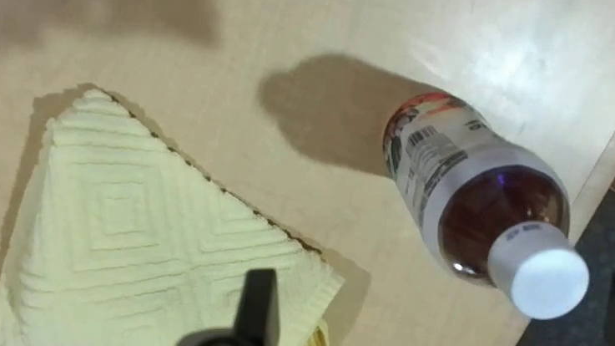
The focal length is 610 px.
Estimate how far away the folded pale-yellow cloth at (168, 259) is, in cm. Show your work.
Real size ≈ 21.8 cm
Endpoints: (13, 224), (336, 297)
Apparent size = sqrt((336 - 13)^2 + (297 - 224)^2) = 331 px
Distance = focal length * real size / apparent size = 610 * 21.8 / 331 = 40.2 cm
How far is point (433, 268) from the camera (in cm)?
45.6
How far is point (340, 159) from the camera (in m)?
0.416
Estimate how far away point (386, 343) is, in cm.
48.0
